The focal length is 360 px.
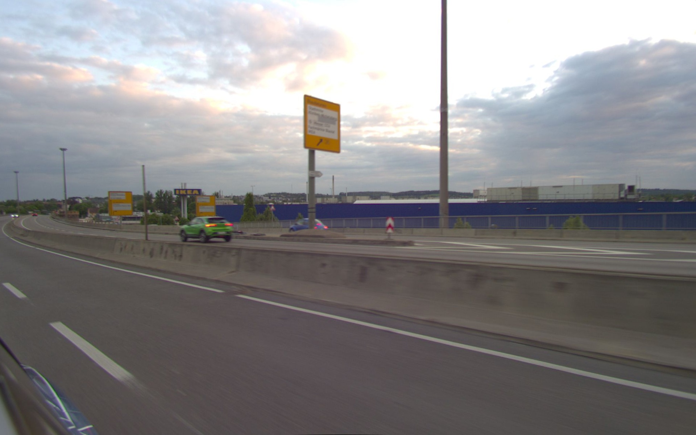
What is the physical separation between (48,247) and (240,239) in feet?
54.7

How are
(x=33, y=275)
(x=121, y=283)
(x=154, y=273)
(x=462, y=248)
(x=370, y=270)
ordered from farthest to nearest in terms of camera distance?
(x=462, y=248) → (x=33, y=275) → (x=154, y=273) → (x=121, y=283) → (x=370, y=270)

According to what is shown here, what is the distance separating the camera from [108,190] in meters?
52.3

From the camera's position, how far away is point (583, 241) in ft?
62.3

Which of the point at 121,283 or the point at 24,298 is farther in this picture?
the point at 121,283

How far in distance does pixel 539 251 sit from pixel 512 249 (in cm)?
108

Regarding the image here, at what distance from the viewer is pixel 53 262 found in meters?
16.4

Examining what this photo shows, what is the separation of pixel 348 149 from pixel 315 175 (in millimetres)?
2876

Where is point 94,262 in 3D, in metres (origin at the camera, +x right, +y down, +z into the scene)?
(-10.57, 1.89, 15.38)

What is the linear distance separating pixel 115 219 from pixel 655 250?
5971 centimetres

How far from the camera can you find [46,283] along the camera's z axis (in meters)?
10.4

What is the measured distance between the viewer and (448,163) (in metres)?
31.0

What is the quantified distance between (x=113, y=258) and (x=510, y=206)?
51.7 meters

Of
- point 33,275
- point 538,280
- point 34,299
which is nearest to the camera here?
point 538,280

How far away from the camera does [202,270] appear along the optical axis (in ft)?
34.7

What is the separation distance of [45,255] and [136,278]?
1459 centimetres

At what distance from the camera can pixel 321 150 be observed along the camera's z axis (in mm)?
21641

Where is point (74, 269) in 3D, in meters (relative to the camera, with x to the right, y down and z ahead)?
(-10.07, 1.95, 13.57)

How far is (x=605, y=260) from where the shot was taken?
10.8 meters

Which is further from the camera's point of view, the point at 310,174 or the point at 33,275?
the point at 310,174

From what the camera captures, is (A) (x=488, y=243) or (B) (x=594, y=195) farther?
(B) (x=594, y=195)

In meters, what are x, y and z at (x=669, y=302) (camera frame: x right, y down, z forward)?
(3.55, 0.91, 3.93)

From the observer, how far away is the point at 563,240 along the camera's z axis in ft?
65.7
